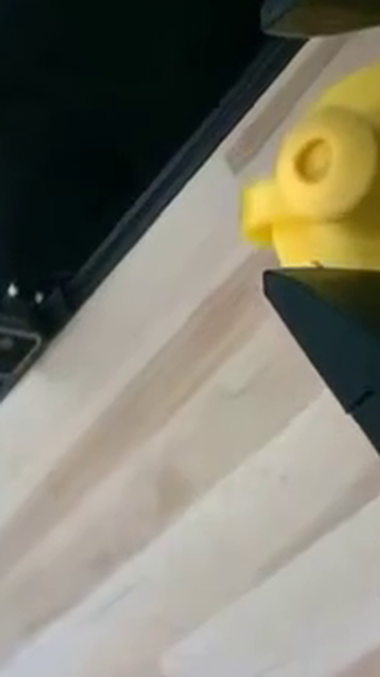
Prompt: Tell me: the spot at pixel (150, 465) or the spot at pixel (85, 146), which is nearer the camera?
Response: The spot at pixel (150, 465).

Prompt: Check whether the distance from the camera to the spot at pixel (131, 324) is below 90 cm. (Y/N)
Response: Y.

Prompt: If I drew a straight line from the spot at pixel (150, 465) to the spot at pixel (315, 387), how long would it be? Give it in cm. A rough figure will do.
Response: 11 cm.

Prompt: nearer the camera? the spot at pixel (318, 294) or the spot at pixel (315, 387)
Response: The spot at pixel (318, 294).

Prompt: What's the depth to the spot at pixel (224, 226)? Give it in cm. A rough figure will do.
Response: 36 cm.

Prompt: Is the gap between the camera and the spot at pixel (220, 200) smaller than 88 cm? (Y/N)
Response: Y.

